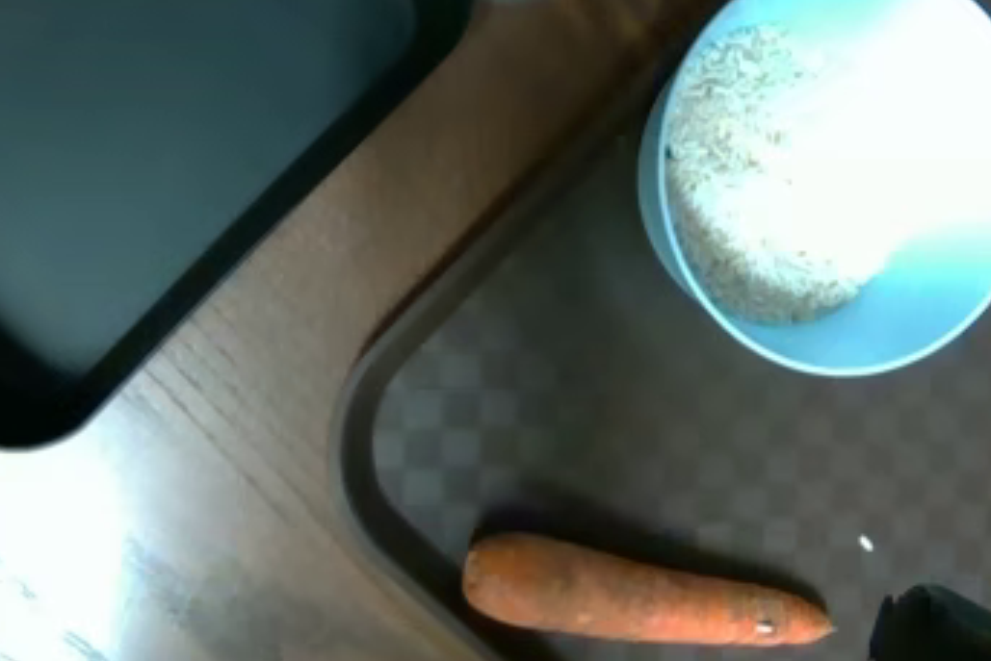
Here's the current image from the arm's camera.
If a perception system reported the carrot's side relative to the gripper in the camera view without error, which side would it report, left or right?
right

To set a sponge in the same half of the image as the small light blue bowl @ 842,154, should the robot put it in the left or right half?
right

